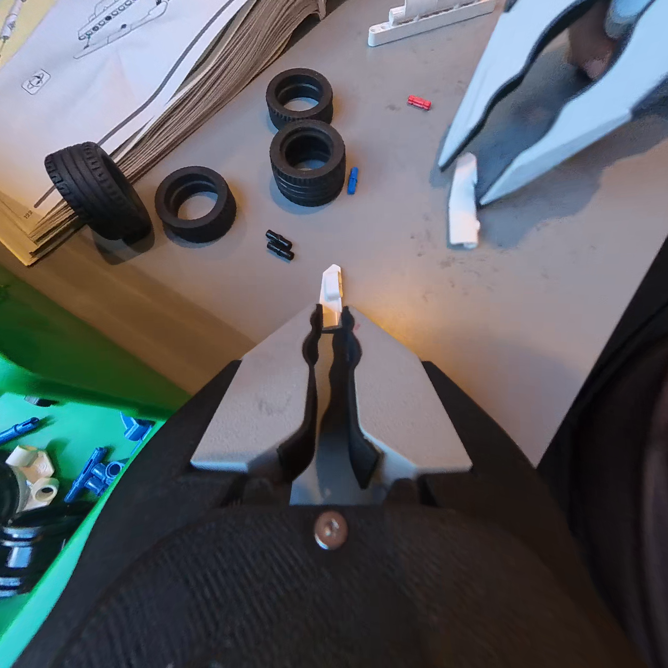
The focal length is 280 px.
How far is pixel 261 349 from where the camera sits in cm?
10.1

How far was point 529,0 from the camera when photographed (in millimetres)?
125

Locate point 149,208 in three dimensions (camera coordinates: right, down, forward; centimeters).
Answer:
(-11.4, -7.7, 17.3)

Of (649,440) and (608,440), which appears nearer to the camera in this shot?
(649,440)

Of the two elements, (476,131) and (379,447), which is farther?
(476,131)

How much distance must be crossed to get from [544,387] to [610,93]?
0.444 ft

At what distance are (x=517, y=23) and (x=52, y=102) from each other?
0.831 ft

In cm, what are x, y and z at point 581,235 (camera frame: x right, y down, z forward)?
(14.7, -5.9, 16.7)

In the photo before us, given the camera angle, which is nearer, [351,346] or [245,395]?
[245,395]

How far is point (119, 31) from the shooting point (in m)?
0.170

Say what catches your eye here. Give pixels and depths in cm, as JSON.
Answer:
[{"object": "grey desk", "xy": [397, 325], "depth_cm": 15.5}]

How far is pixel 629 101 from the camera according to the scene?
0.121 metres

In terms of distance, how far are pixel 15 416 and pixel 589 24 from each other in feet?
1.247

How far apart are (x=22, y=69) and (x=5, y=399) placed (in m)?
0.201

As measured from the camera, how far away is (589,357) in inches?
5.87

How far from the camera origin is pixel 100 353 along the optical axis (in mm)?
101

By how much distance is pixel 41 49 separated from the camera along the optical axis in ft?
0.573

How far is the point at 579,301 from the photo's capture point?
157mm
